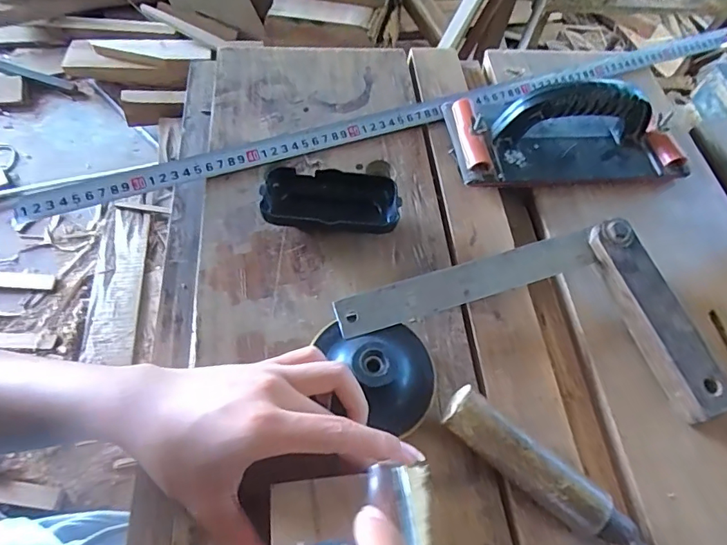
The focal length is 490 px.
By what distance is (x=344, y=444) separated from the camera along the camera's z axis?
26.3 centimetres

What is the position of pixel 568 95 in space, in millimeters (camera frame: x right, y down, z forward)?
(176, -153, 423)

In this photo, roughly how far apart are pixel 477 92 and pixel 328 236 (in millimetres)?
235

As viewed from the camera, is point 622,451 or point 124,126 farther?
point 124,126

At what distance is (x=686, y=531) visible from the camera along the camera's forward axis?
32.7 cm

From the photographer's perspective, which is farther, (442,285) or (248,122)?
(248,122)

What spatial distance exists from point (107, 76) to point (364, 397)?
194.7 centimetres

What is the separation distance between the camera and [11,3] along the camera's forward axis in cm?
197.6

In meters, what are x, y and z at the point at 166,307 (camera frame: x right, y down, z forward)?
(-0.153, 0.027, 0.381)

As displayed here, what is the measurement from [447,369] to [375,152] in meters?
0.213

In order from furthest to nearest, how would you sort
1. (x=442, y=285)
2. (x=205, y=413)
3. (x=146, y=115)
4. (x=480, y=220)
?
(x=146, y=115), (x=480, y=220), (x=442, y=285), (x=205, y=413)

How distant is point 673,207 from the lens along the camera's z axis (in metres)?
0.464

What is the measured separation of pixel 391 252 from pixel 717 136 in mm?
394

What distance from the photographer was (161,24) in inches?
71.18

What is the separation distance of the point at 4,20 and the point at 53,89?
419 mm

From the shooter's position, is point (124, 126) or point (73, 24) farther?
point (73, 24)

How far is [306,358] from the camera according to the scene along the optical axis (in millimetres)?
317

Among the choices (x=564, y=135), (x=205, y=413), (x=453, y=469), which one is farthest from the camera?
(x=564, y=135)

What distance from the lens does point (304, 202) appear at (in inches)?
16.46

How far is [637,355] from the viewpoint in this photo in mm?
384

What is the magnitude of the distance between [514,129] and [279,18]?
1.509m

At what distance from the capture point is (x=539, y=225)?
17.58 inches

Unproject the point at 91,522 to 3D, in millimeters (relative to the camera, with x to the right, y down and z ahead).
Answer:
(-250, 229, 456)
